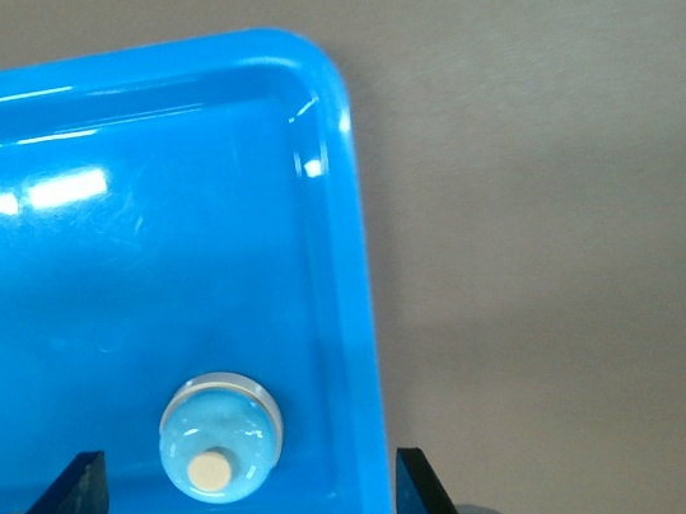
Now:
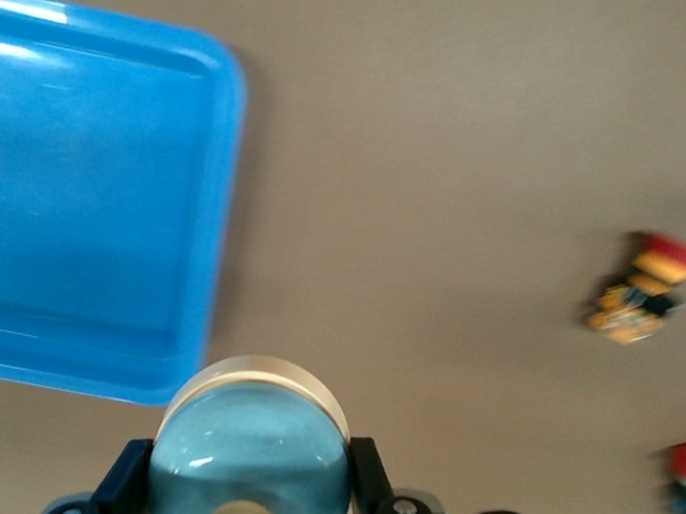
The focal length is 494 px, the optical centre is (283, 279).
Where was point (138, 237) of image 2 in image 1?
[250, 337]
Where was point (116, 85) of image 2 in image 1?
[169, 149]
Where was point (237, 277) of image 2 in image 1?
[399, 348]
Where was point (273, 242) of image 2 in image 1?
[433, 283]
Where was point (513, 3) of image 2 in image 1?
out of view
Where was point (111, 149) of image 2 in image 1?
[184, 232]
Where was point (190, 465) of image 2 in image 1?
moved
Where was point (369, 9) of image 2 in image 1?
out of view
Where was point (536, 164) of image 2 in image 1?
out of view
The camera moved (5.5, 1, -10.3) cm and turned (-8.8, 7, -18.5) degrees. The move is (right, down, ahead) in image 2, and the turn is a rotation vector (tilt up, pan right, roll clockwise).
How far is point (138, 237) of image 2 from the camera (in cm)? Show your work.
In image 1: (250, 337)
Lens distortion: small
With the camera's turn undone = (250, 337) rotated by (8.8, -7, 18.5) degrees = (185, 239)
Parallax in x = 185 − 138 = 47 px
Pixels from centre = 185 − 283 = -98 px
Depth = (focal length × move right − pixels from centre × move ahead) ÷ parallax = (494 × 5.5 − (-98) × (-10.3)) ÷ 47 = (2717 − 1009.4) ÷ 47 = 1707.6 ÷ 47 = 36.3 cm
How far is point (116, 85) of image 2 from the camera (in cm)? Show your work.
In image 1: (169, 149)
Lens distortion: small
With the camera's turn undone = (169, 149) rotated by (8.8, -7, 18.5) degrees = (160, 16)
Parallax in y = 16 − 85 = -69 px
Pixels from centre = 16 − 279 = -263 px
Depth = (focal length × move down − pixels from centre × move ahead) ÷ parallax = (494 × 1 − (-263) × (-10.3)) ÷ (-69) = (494 − 2708.9) ÷ (-69) = -2214.9 ÷ (-69) = 32.1 cm
